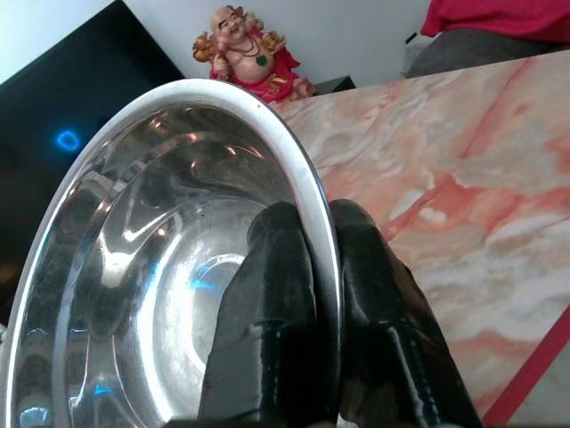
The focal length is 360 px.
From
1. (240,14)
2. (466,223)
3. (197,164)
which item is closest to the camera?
(197,164)

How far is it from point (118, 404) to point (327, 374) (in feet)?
0.41

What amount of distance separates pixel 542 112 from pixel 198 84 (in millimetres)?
293

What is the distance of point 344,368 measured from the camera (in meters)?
0.06

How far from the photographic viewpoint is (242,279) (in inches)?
2.58

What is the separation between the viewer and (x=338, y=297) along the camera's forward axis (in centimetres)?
6.4

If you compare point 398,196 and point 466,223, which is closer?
point 466,223

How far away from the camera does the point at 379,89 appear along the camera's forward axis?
521mm

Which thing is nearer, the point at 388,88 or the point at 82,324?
the point at 82,324

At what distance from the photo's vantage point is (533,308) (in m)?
0.18

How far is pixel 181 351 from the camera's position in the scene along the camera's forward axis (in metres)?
0.15

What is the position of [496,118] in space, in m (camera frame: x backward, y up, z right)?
(-0.312, 0.083, 0.185)

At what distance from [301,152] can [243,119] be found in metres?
0.02

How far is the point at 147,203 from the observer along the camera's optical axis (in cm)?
16.0

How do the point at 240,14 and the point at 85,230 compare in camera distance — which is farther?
the point at 240,14

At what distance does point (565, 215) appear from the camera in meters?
0.21

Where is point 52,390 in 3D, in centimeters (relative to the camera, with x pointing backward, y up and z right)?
(-14.6, -7.3, -9.6)

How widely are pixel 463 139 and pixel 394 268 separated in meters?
0.30

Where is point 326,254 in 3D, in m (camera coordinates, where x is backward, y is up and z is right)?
(-0.067, -0.008, 0.008)

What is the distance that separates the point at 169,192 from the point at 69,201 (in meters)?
0.04

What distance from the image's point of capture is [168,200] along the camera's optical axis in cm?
15.8

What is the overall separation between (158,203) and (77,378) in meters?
0.08

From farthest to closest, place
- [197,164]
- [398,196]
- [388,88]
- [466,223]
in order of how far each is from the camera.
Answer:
[388,88], [398,196], [466,223], [197,164]
